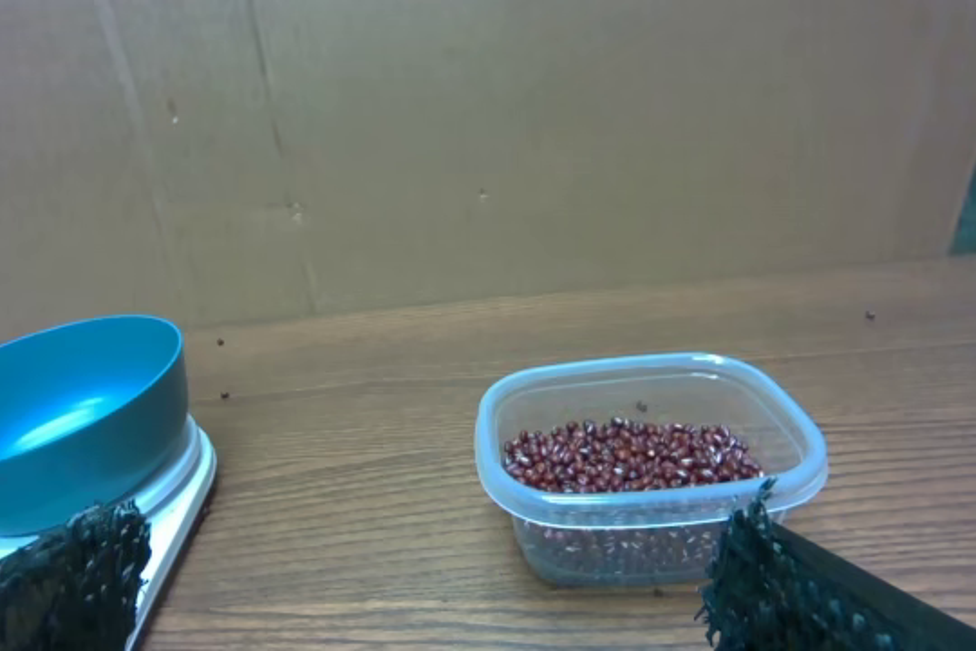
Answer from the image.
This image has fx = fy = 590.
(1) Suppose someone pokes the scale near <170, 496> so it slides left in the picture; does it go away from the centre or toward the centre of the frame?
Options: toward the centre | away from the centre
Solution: away from the centre
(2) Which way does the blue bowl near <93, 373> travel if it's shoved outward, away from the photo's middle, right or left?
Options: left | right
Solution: left
